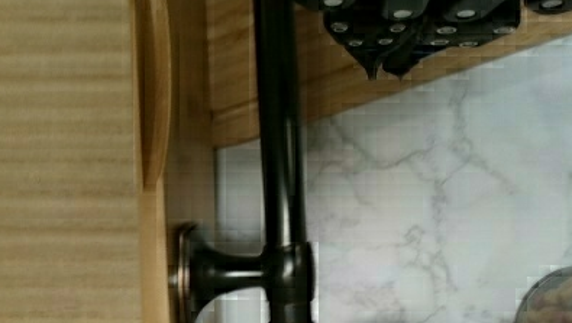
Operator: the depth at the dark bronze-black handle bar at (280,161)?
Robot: 0.227 m
